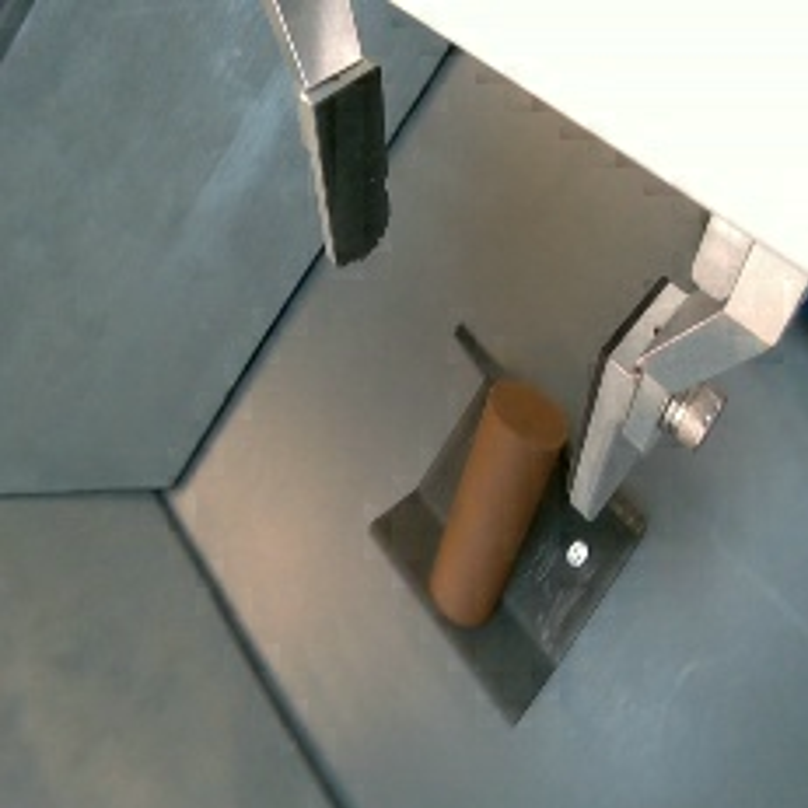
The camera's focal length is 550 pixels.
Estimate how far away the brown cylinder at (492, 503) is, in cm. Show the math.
Actual span: about 3.6 cm
Edges: (460, 493), (530, 516)
Span in the image = sqrt((530 - 460)^2 + (516 - 493)^2) = 74 px
Depth = focal length * actual span / span in the image = 550 * 3.6 / 74 = 26.8 cm
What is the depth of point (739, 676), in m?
0.290
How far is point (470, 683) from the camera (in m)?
0.337
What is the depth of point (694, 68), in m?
0.071
